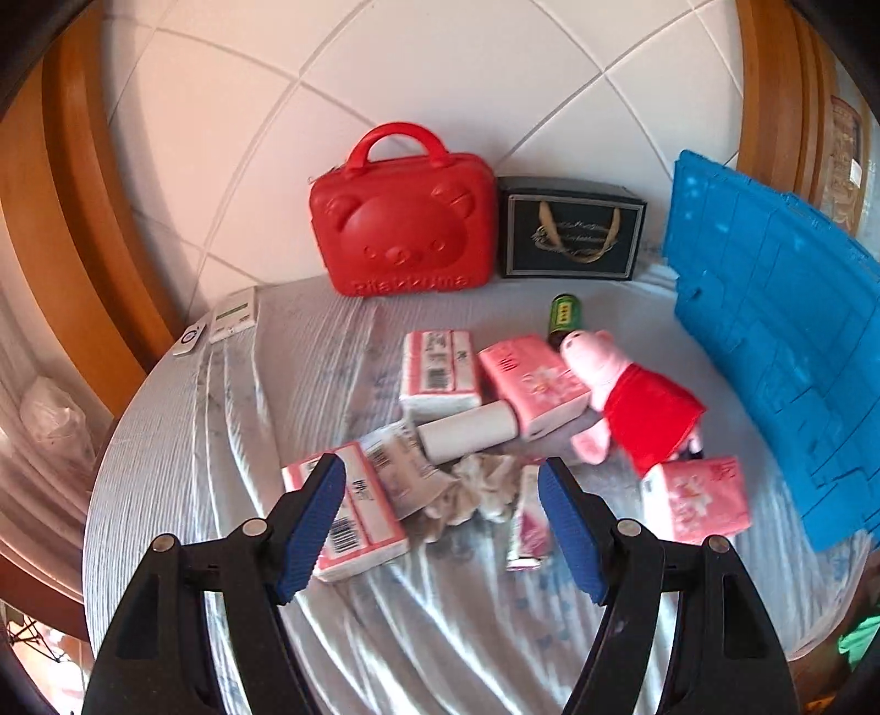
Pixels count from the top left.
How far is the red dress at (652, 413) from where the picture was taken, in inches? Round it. 11 in
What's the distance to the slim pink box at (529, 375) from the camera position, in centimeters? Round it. 36 cm
